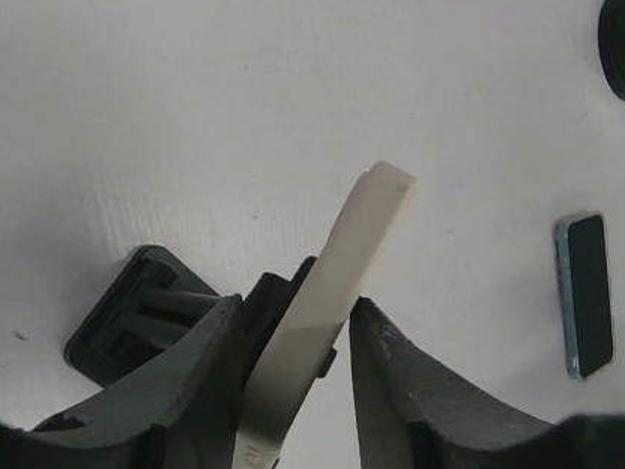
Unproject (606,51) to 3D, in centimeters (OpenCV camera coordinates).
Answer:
(28.9, -17.9, 58.2)

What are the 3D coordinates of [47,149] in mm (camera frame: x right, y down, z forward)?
(-119, -38, 261)

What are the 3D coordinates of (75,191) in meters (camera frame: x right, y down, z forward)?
(-0.109, -0.020, 0.269)

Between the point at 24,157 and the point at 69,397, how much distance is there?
0.361ft

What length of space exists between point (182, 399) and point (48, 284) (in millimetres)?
204

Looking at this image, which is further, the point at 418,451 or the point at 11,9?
the point at 11,9

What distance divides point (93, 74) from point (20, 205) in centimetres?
7.0

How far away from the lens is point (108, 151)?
0.279 metres

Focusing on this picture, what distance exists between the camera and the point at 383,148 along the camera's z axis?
1.294ft

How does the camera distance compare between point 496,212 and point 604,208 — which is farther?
point 604,208

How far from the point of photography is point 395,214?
0.442 ft

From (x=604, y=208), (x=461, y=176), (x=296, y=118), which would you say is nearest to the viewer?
(x=296, y=118)

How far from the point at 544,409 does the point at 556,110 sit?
26.6cm

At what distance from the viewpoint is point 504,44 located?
482 mm

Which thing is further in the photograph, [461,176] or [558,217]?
[558,217]

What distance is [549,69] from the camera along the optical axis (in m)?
0.525

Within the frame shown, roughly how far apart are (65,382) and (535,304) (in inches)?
15.27

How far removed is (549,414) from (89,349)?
16.29 inches

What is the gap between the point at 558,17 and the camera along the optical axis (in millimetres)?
537

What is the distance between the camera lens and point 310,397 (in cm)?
35.2

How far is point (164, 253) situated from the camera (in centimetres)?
29.1

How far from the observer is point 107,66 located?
0.915ft

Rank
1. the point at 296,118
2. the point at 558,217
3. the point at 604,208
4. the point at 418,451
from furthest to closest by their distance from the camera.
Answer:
the point at 604,208, the point at 558,217, the point at 296,118, the point at 418,451
